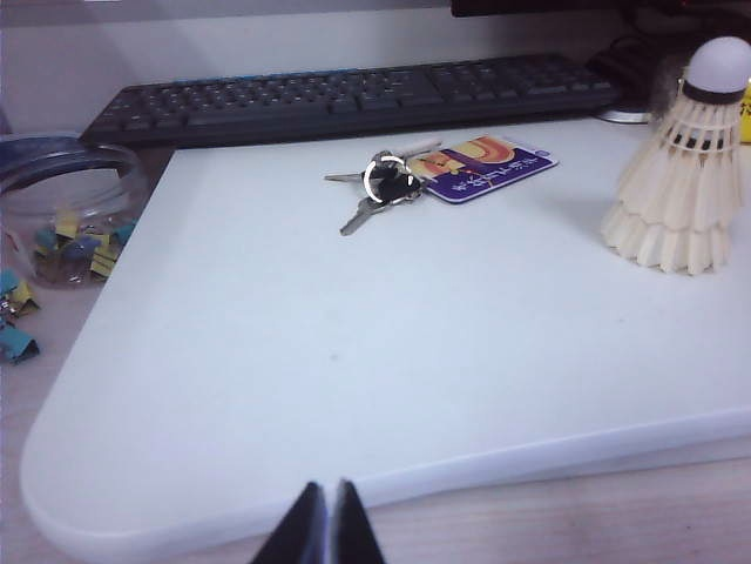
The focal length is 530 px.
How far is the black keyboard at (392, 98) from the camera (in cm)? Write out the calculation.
Physical span ≈ 43.4 cm
Opposite edges: (93, 121), (609, 83)
Span in the image = √((609 − 93)² + (121 − 83)²) = 517 px
Depth = focal length × physical span ÷ span in the image = 530 × 43.4 ÷ 517 = 44.5 cm
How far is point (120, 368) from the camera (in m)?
0.239
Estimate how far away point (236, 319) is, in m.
0.265
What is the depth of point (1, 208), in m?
0.361
